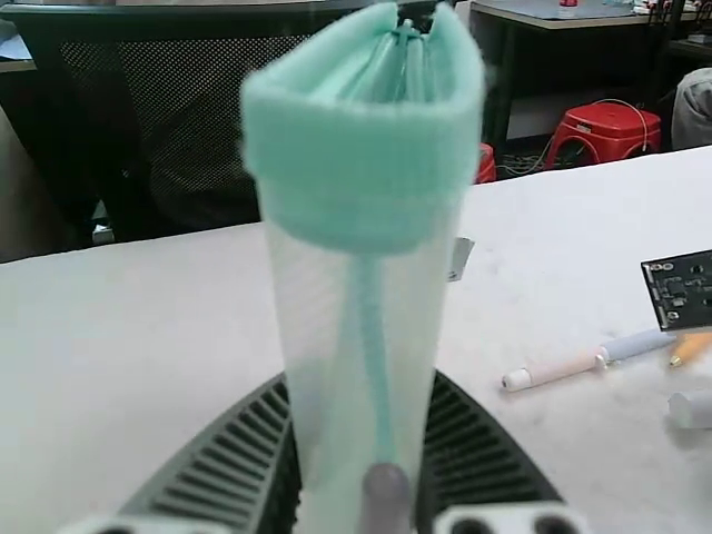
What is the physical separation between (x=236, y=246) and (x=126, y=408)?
188mm

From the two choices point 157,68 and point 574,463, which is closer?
point 574,463

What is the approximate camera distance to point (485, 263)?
42.4cm

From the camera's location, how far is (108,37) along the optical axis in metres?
0.475

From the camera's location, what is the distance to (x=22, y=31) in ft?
1.483

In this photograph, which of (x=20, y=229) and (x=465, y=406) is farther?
(x=20, y=229)

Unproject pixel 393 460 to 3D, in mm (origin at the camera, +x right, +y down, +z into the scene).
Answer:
(8, 41, 107)

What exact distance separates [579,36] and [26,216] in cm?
192.9

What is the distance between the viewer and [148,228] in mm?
647

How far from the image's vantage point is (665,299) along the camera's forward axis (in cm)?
27.2

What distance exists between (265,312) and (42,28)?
33.9cm

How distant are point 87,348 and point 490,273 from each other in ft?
1.002

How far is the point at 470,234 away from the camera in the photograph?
466mm

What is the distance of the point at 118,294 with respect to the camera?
15.72 inches

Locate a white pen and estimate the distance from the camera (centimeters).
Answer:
(567,363), 32.0 centimeters

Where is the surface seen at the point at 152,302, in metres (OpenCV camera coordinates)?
(-0.159, 0.027, 0.390)

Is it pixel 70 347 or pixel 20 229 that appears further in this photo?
pixel 20 229

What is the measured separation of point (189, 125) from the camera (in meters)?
0.570
